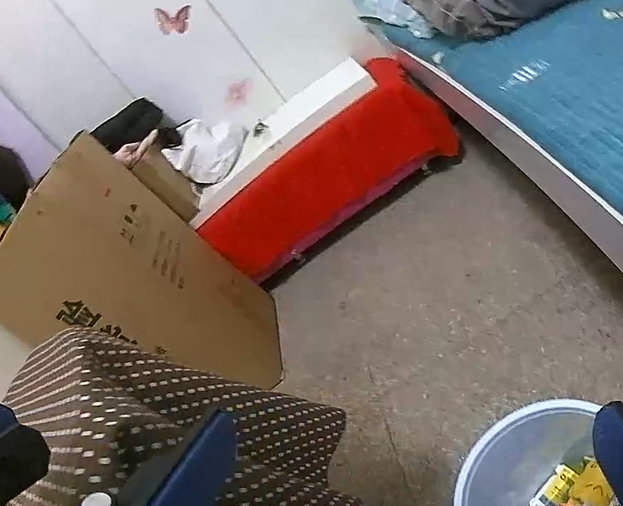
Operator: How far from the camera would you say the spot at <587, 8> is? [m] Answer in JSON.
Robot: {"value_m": 0.674}
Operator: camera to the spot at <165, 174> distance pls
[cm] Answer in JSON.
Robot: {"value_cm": 129.6}
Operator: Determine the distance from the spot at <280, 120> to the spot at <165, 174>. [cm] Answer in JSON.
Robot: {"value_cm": 39.7}
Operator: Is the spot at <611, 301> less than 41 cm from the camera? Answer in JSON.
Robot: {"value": false}
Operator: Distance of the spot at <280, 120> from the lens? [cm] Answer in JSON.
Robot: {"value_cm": 139.2}
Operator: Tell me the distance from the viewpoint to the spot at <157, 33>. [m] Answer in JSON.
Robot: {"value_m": 1.302}
